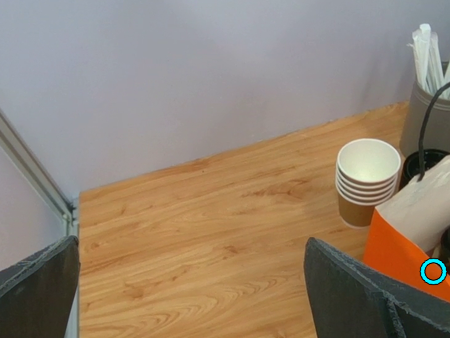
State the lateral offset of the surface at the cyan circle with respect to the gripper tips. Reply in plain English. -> The lateral move that lines the hand up with the surface at the cyan circle is 8.6 inches to the right.
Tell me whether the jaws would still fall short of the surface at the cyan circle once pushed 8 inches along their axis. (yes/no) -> no
